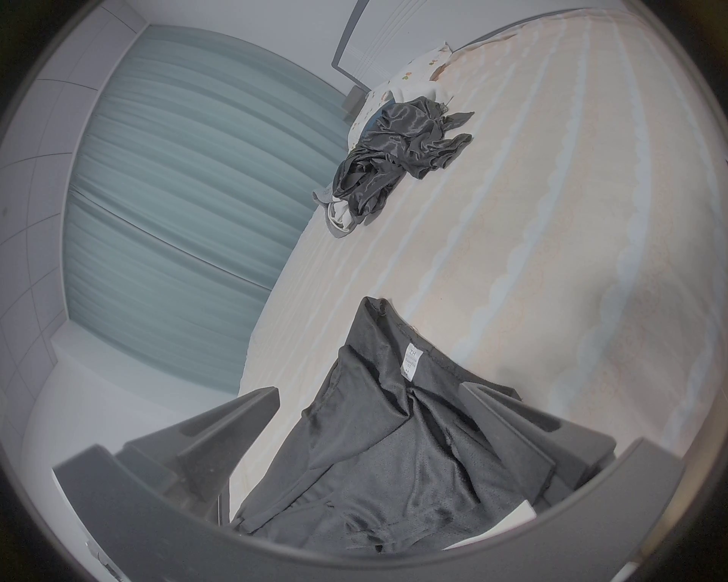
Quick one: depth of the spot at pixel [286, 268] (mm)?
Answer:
About 1159 mm
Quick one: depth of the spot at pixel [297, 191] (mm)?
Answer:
About 1369 mm
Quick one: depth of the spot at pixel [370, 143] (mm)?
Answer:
About 373 mm
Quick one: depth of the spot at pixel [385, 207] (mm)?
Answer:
About 351 mm
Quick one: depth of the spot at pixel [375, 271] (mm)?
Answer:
About 286 mm
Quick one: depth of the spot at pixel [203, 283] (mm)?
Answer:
About 1408 mm
